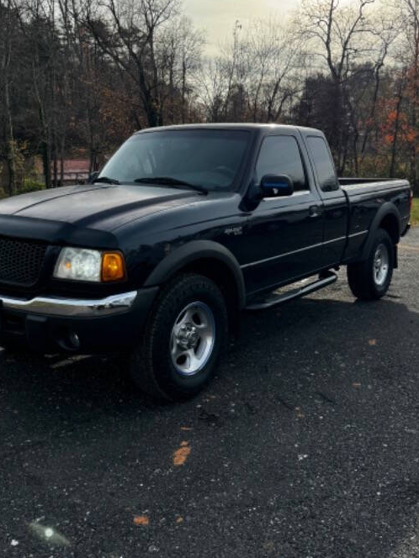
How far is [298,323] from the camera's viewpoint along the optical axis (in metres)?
5.92

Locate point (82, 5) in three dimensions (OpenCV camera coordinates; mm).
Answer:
(-7685, -16633, 31157)

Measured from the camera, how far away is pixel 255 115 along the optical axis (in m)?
38.4

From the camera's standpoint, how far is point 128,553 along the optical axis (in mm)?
2446

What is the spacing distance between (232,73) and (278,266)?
122 feet

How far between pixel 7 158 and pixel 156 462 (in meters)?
28.5

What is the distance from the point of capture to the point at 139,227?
3422 mm

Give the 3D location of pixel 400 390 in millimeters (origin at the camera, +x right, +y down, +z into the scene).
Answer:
(1464, 847, 4234)

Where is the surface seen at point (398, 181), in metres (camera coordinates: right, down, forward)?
(2.56, -1.34, 7.30)

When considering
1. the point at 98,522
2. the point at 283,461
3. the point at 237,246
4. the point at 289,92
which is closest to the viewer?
the point at 98,522

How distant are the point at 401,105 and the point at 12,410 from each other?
38.2 metres

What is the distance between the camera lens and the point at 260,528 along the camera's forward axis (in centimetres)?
265

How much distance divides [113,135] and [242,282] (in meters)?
29.5

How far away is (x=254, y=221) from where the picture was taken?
14.3 feet

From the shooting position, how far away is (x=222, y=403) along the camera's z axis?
3.95 m

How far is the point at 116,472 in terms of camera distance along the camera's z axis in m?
3.06

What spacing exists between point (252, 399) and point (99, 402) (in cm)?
112

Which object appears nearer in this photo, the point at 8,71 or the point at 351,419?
the point at 351,419

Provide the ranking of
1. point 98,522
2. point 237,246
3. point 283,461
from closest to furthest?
point 98,522
point 283,461
point 237,246

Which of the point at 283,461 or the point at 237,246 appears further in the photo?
the point at 237,246

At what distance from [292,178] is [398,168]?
117ft

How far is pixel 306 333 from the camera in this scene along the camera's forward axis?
5585mm

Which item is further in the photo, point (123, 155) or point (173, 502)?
point (123, 155)
